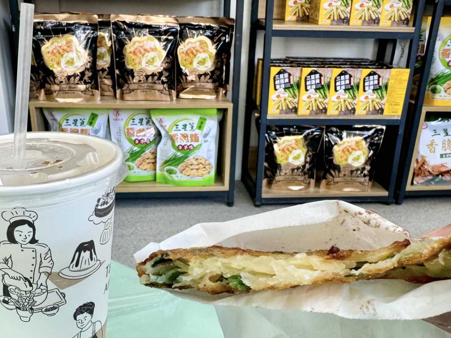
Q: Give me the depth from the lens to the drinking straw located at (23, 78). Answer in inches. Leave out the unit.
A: 10.1
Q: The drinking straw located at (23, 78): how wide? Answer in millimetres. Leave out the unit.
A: 6
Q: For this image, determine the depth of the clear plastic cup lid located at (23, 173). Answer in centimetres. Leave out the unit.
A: 25.2
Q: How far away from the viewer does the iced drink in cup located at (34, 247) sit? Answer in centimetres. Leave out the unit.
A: 24.1
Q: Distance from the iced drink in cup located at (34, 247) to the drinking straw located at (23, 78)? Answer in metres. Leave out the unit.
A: 0.084
